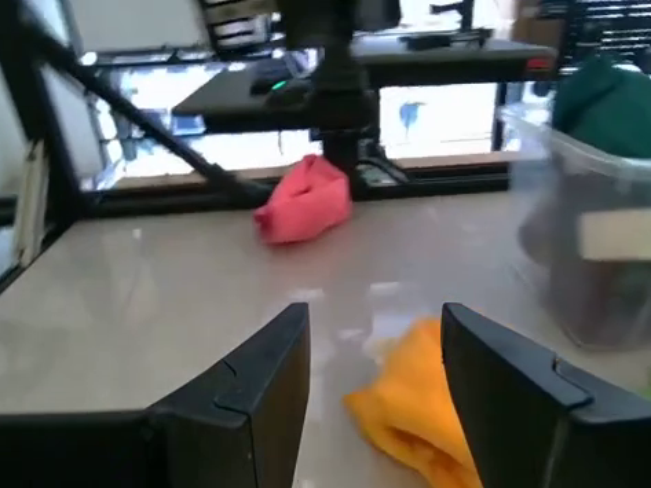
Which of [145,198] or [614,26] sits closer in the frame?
[145,198]

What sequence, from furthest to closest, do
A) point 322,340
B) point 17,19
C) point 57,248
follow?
point 57,248
point 17,19
point 322,340

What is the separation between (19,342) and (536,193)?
18.30 inches

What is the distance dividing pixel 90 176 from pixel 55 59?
0.511 ft

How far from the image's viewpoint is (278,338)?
0.270ft

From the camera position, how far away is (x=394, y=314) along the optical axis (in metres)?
0.40

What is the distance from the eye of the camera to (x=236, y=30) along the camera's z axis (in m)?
0.31

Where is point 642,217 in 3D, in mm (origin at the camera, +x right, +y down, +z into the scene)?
(203, -17, 280)

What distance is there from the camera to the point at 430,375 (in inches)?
9.75

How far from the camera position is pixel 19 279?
49.8 centimetres

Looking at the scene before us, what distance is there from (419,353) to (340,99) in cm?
37.1

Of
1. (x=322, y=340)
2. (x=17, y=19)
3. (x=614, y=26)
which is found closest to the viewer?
(x=322, y=340)

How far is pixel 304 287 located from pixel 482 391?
1.227ft

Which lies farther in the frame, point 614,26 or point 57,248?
point 614,26

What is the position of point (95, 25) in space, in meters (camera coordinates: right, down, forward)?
(-1.328, -1.265, 2.585)

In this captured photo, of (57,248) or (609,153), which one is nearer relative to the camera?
(609,153)

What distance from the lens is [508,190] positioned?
65.8 cm

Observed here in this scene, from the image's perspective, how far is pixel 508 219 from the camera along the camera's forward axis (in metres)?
0.57

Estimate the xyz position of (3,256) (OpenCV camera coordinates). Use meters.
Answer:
(-0.391, 0.015, 0.545)

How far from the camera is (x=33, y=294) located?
46.8 cm

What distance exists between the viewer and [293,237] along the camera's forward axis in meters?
0.52

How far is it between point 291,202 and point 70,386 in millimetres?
275

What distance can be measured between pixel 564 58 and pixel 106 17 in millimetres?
2490
